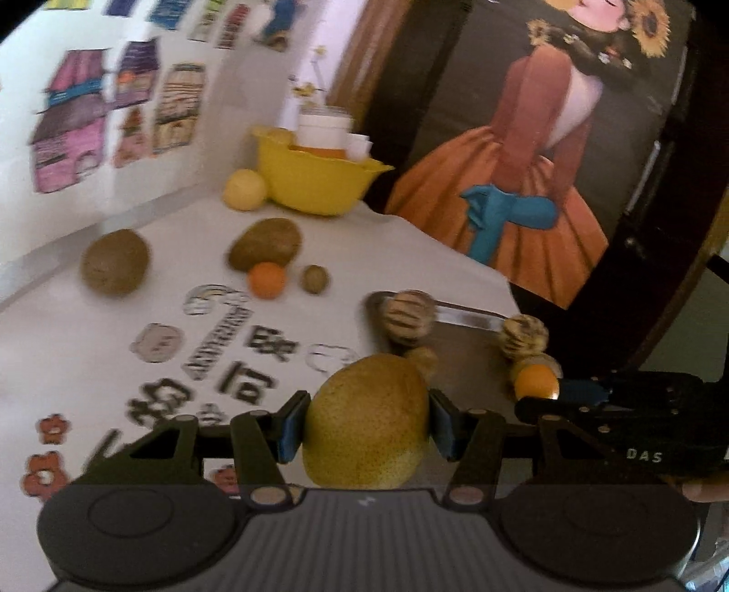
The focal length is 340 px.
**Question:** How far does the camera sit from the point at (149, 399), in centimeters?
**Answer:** Looks like 16.7 cm.

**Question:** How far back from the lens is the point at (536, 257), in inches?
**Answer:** It's roughly 32.5 in from the lens.

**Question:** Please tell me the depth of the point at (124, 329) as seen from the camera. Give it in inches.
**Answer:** Its depth is about 7.8 in.

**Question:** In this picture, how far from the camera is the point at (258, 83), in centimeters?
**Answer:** I'd estimate 39.1 cm.

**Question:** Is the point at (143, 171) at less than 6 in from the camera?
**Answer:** No

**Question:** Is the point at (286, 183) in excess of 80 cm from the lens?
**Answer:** No

